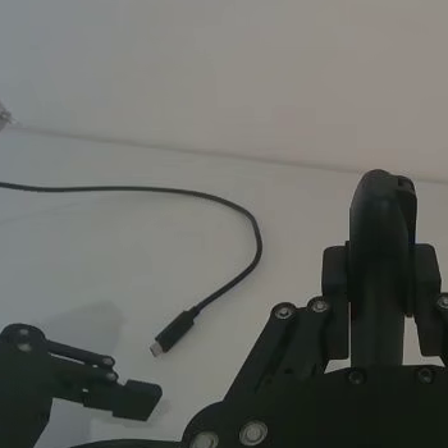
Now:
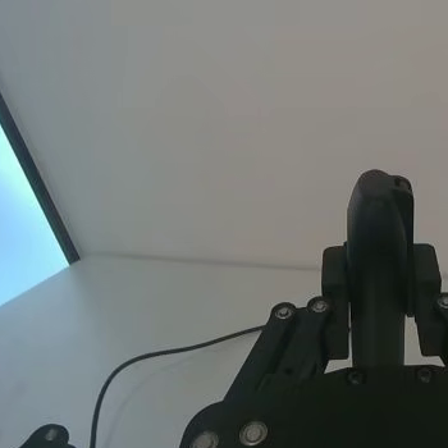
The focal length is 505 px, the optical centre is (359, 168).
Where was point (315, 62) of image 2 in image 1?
out of view
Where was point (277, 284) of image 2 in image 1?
[149, 155]
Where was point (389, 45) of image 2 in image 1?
out of view
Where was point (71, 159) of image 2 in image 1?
out of view
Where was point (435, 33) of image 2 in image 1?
out of view
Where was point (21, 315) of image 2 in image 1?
out of view
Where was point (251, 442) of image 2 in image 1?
on the gripper
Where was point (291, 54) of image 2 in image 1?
out of view
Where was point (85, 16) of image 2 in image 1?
out of view
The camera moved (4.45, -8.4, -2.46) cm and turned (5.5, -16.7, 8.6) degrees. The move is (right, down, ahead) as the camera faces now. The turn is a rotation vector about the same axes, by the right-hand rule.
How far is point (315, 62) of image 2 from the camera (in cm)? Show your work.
Same point in image 1: out of view, so can't triangulate
Depth by eye ≈ 56.4 cm
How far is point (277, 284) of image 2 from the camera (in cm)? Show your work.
Same point in image 1: (149, 155)
Lens distortion: small
Corrected for the turn = (149, 155) rotated by (-5.5, 16.7, -8.6) degrees = (310, 222)
Disparity in y = 222 - 284 = -62 px
Pixels from centre = 222 - 168 = 54 px
Depth = (focal length * move down - pixels from centre * move ahead) / disparity = (505 * (-8.4) - 54 * (-2.46)) / (-62) = (-4242 - (-132.84)) / (-62) = -4109.16 / (-62) = 66.3 cm
